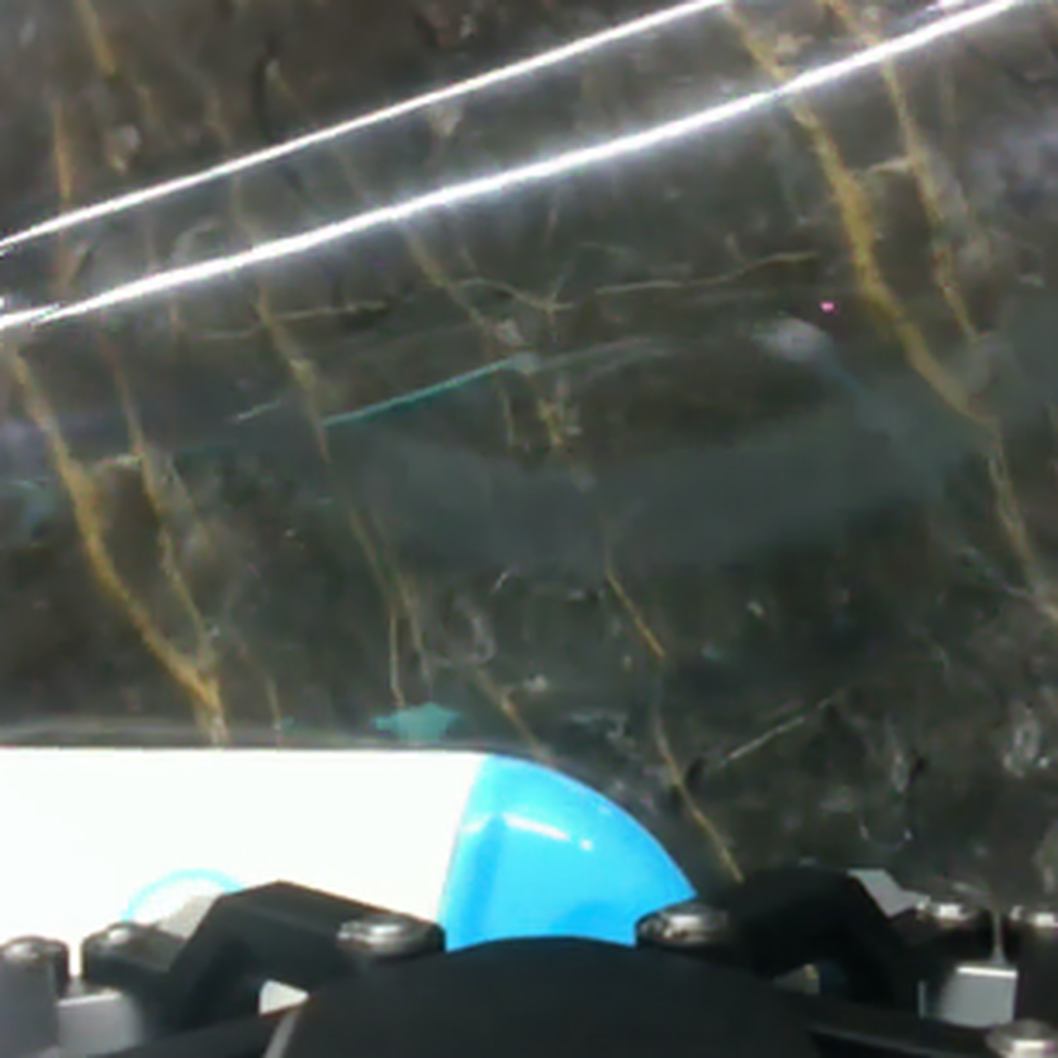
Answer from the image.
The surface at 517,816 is 0.7 inches above the work surface.
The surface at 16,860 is 0.8 inches above the work surface.
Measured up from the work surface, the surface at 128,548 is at 0.0 inches.
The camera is 10.7 inches above the work surface.
